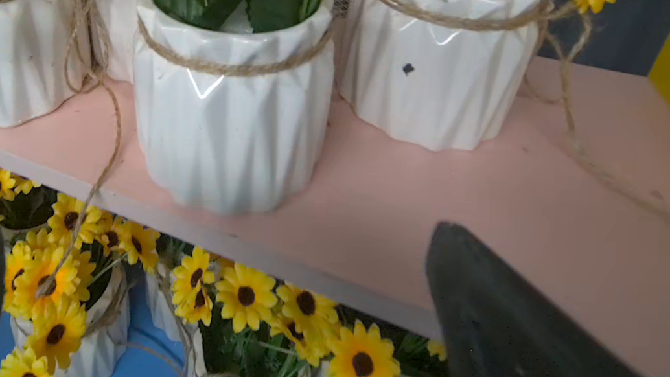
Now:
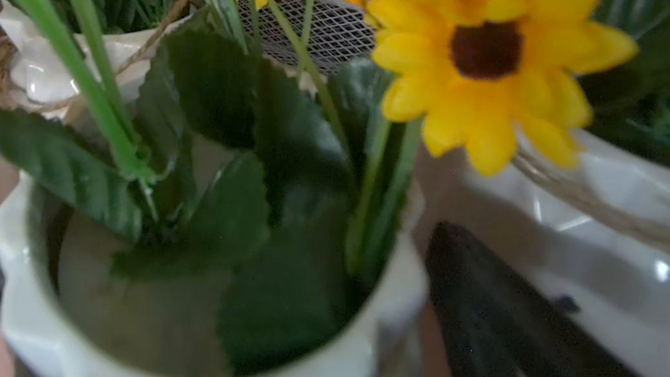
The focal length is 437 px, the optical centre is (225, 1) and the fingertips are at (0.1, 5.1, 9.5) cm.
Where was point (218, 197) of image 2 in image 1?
out of view
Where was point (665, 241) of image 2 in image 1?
[442, 20]
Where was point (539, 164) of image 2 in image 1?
out of view
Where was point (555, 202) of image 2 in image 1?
[401, 15]
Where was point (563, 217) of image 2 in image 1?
[404, 22]
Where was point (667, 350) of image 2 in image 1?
[450, 77]
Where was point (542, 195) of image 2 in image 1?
[395, 14]
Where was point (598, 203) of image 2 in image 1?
[418, 10]
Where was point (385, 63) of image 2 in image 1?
out of view
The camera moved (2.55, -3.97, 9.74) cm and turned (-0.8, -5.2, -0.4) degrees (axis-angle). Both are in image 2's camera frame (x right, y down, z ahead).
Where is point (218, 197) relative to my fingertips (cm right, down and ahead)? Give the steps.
Match in image 1: out of view, so can't triangulate
Depth ≈ 7.6 cm
Right of the camera ≈ -0.1 cm
Down from the camera ≈ 3.2 cm
From the fingertips = (right, down, depth) − fingertips = (-0.1, 3.2, 7.6) − (0.1, 5.1, 9.5) = (-0.2, -1.9, -1.9) cm
Between the fingers? no
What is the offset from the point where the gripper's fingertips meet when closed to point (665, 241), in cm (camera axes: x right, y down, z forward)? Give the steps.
Match in image 1: (442, 20)
Lens distortion: small
Corrected for the turn = (442, 20) rotated by (0.8, 5.2, 0.4) degrees = (494, 16)
Parallax in y = 16 − 241 = -225 px
Pixels from centre = 16 − 1 = 15 px
Depth = (focal length × move down − pixels from centre × move ahead) ÷ parallax = (437 × (-3.97) − 15 × 9.74) ÷ (-225) = (-1734.89 − 146.1) ÷ (-225) = -1880.99 ÷ (-225) = 8.4 cm
Right of the camera ≈ 8.5 cm
Down from the camera ≈ 4.3 cm
From the fingertips = (right, down, depth) − fingertips = (8.5, 4.3, 8.4) − (0.1, 5.1, 9.5) = (8.4, -0.8, -1.1) cm
Between the fingers? no
